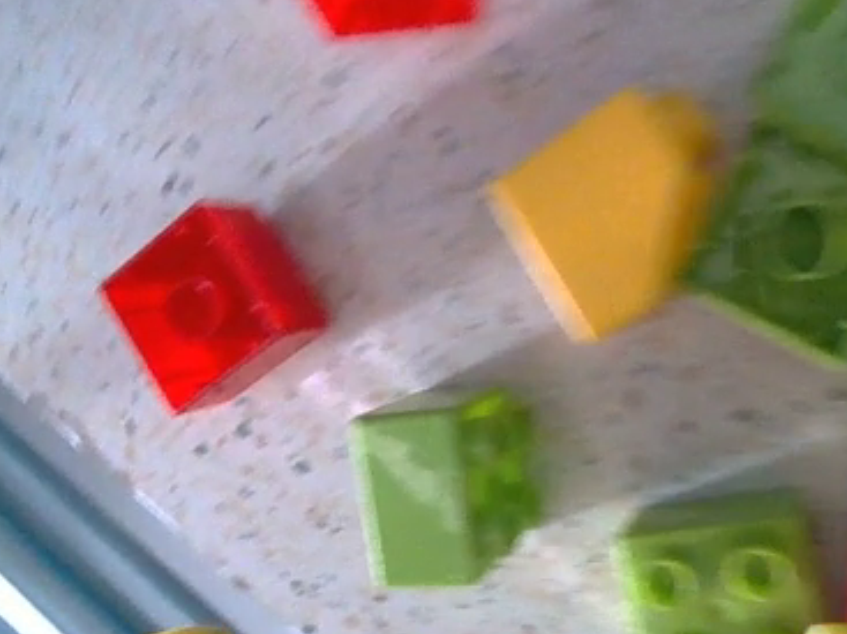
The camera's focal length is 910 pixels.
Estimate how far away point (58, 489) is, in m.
0.224
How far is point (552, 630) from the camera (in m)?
0.186
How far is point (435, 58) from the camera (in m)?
0.182
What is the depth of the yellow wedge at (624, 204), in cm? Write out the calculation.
Physical size ≈ 3.1 cm
Edge pixels: (572, 126), (678, 285)
Size in pixels = sqrt((678 - 572)^2 + (285 - 126)^2) = 191 px
Depth = focal length * physical size / size in pixels = 910 * 3.1 / 191 = 14.8 cm
